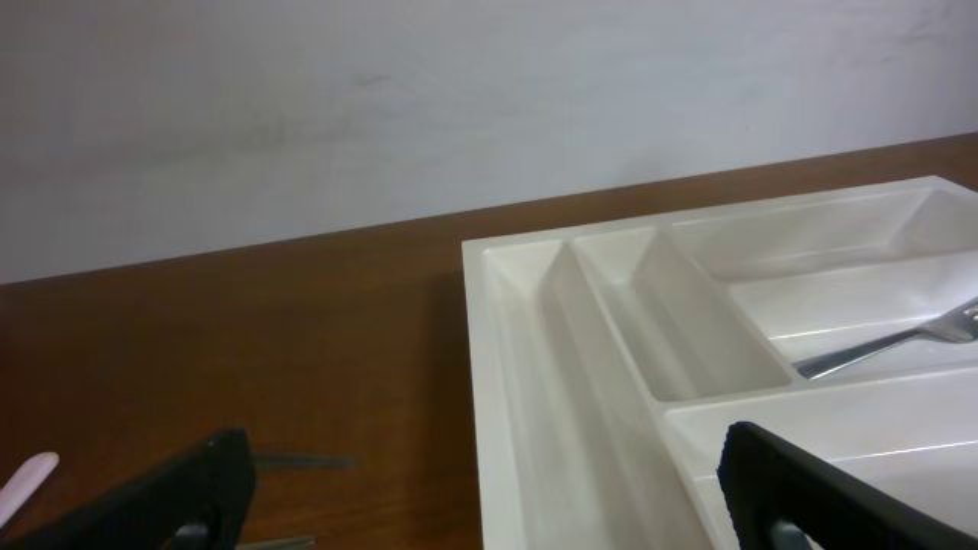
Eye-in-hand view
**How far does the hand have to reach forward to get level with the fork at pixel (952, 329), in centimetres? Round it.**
For the fingertips to be even with the fork at pixel (952, 329), the arm must advance 22 cm.

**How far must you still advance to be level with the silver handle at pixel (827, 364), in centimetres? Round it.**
In the gripper's forward direction, the gap from the tips to the silver handle at pixel (827, 364) measures 20 cm.

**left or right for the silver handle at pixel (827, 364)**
Relative to the gripper, the silver handle at pixel (827, 364) is on the right.

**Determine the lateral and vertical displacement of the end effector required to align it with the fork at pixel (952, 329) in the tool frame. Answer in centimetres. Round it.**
To line the gripper up with the fork at pixel (952, 329) in its own frame, it should move 32 cm to the right and 11 cm down.

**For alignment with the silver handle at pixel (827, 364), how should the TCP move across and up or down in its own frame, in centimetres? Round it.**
To line the gripper up with the silver handle at pixel (827, 364) in its own frame, it should move 22 cm to the right and 12 cm down.

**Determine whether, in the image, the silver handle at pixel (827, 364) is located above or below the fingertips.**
In the image, the silver handle at pixel (827, 364) is above the fingertips.

